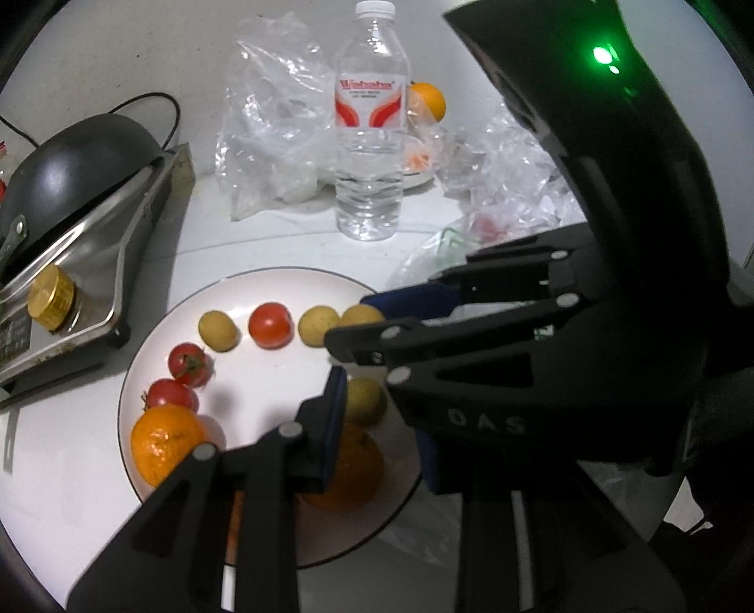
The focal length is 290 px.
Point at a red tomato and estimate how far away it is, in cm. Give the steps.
Position in the image: (271, 324)
Edges: (260, 305), (281, 347)
Apparent size = sqrt((281 - 260)**2 + (347 - 305)**2) = 47 px
Physical size ~ 2.8 cm
Depth = focal length * physical size / apparent size = 290 * 2.8 / 47 = 17.3 cm
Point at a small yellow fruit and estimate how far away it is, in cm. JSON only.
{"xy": [218, 330], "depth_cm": 15.6}
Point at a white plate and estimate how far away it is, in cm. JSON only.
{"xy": [255, 390], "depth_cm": 15.1}
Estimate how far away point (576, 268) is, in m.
0.080
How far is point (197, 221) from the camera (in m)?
0.306
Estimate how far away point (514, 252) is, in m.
0.125
